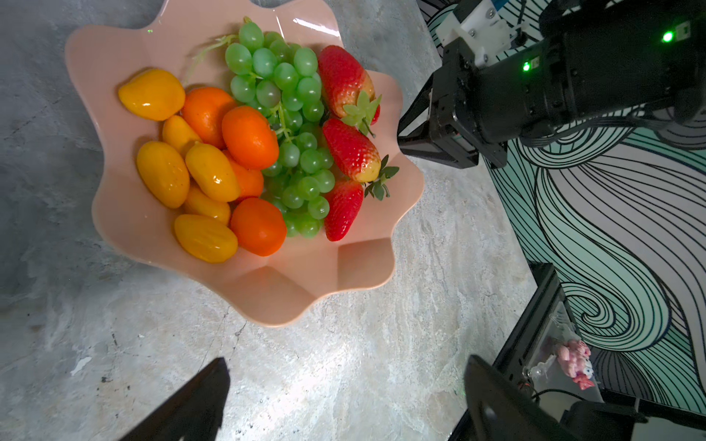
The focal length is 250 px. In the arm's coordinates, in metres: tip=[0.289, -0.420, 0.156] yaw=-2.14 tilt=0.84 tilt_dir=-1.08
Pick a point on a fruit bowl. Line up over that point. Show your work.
Fruit bowl: at (273, 287)
Going straight down, the gripper lands at: (268, 322)
Error right in the image ≈ -0.009 m, after correcting for the viewing angle (in raw pixels, the point is right of the landing spot)
Error up in the image ≈ 0.027 m
Image right, in the arm's axes = (cos(yaw), sin(yaw)) = (cos(-2.14), sin(-2.14)) = (-0.539, -0.842)
Image up, in the arm's axes = (-sin(yaw), cos(yaw)) = (0.842, -0.539)
Move = error right × image right + error up × image up = -0.009 × (-0.539, -0.842) + 0.027 × (0.842, -0.539) = (0.028, -0.007) m
Target = tip + move = (0.289, -0.420) + (0.028, -0.007) = (0.317, -0.427) m
Length of the move = √(0.028² + (-0.007)²) = 0.029 m
Lined up before the move (within 0.02 m)? 0.029 ≥ 0.02, so no
